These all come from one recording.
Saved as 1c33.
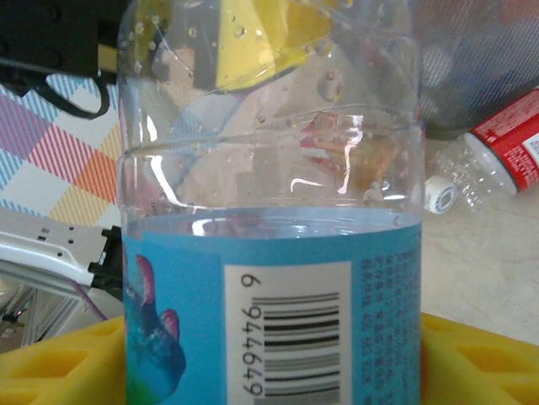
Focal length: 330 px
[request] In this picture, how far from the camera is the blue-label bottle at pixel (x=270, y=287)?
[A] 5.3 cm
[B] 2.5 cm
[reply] A
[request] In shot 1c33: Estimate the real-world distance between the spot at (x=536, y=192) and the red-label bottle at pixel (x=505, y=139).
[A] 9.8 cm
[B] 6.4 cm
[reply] B
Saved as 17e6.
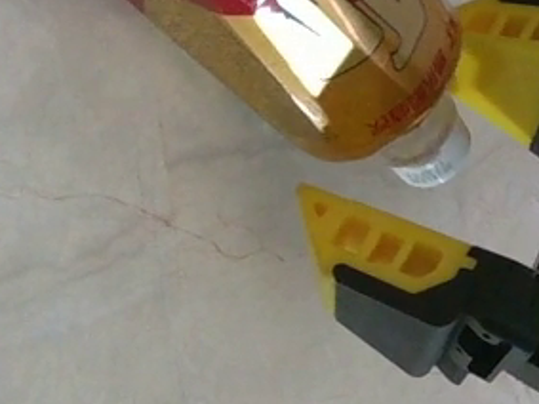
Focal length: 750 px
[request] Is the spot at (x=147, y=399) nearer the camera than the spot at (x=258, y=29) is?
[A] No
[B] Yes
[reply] A
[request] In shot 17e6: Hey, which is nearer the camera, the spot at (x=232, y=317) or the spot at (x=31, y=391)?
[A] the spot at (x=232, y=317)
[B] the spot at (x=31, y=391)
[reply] B
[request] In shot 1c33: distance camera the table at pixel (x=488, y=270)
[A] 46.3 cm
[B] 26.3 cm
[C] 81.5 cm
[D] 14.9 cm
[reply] B
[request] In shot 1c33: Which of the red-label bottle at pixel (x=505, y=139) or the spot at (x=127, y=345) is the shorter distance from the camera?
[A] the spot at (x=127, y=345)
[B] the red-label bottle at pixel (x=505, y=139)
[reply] A
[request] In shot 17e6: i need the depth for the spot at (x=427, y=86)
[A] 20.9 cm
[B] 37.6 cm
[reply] A
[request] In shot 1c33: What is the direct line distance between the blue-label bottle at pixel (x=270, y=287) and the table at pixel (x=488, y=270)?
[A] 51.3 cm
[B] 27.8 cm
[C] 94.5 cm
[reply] B
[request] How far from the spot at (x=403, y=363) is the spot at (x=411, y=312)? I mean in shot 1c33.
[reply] 0.9 cm
